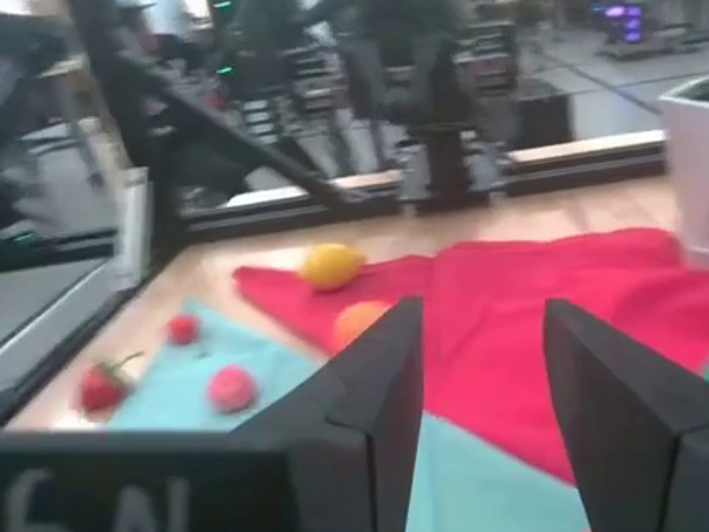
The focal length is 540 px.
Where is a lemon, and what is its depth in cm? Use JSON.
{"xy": [333, 261], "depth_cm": 49.2}
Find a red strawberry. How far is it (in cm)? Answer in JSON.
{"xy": [105, 385], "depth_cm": 39.2}
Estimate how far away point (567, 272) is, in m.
0.460
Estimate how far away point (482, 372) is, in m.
0.362
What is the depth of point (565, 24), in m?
4.940
